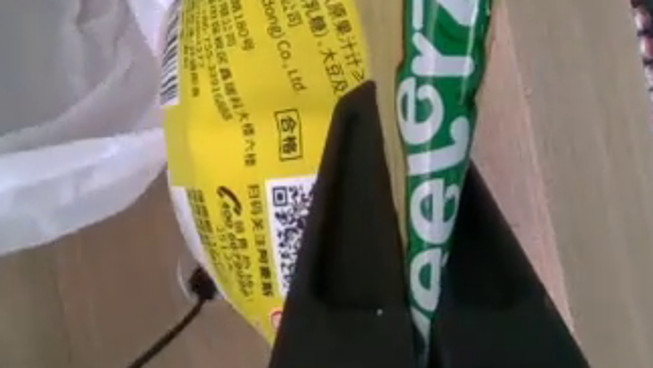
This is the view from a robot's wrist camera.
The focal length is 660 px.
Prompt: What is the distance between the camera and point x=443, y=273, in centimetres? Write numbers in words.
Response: Eight centimetres.

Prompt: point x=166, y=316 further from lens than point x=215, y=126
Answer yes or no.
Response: Yes.

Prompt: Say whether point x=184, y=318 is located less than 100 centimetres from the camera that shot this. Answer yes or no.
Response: Yes.

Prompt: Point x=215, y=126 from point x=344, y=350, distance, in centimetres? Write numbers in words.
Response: Six centimetres.

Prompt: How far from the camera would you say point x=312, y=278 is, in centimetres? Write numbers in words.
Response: Eight centimetres.

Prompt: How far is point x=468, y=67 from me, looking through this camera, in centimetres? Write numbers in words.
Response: Seven centimetres.

